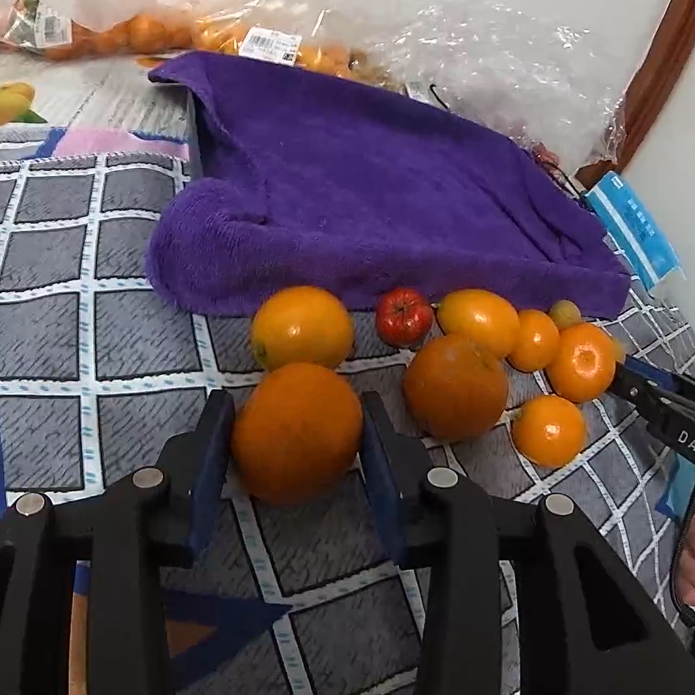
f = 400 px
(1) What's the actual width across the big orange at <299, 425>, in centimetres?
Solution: 3.2
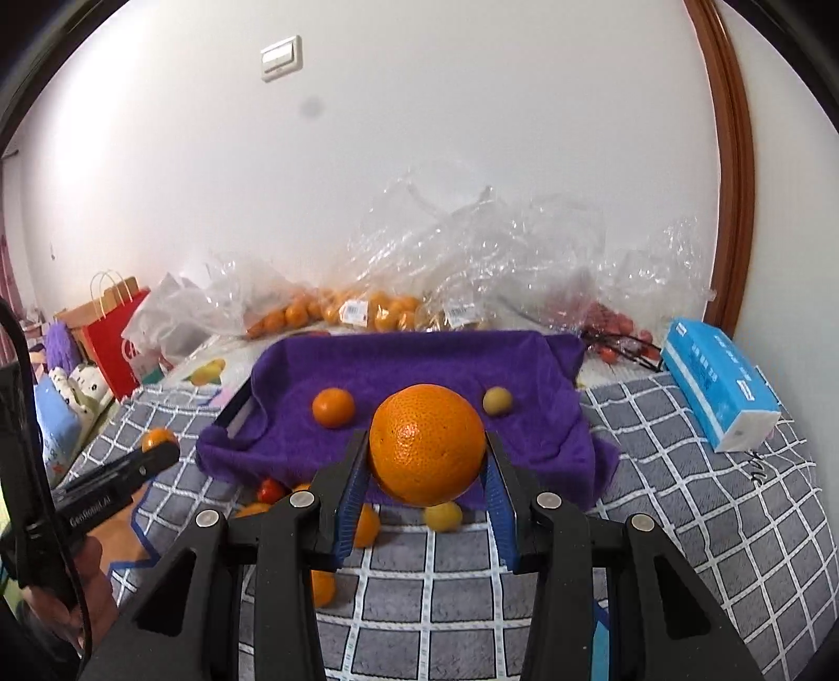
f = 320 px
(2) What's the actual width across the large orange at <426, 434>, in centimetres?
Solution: 3.8
